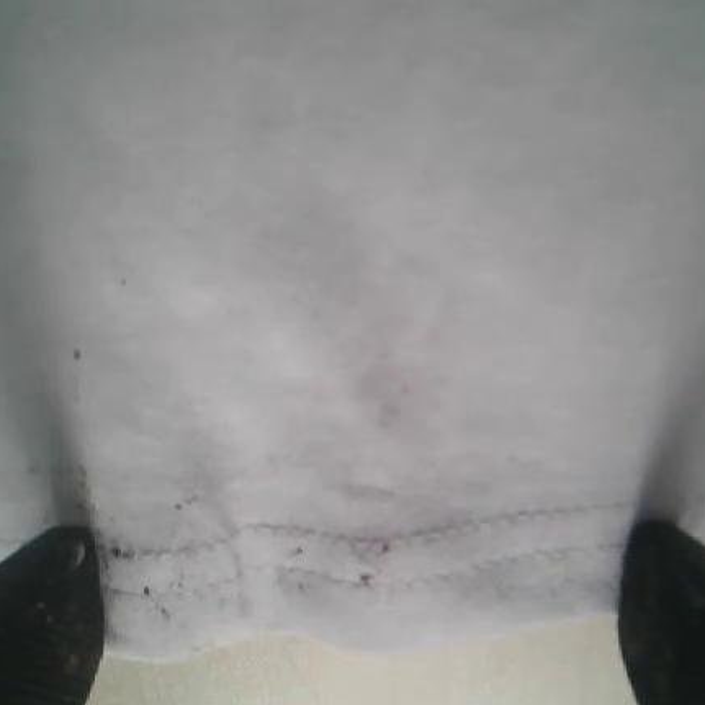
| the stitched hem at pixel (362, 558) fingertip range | 4 millimetres |
